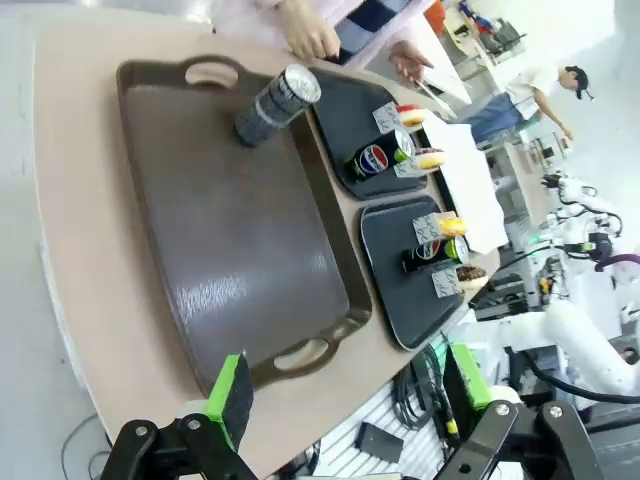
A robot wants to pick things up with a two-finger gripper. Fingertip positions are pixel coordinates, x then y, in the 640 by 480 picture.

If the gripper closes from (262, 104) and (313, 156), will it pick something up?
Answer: No

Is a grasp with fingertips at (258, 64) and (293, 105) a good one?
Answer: No

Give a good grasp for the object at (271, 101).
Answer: [[266, 73], [306, 119]]

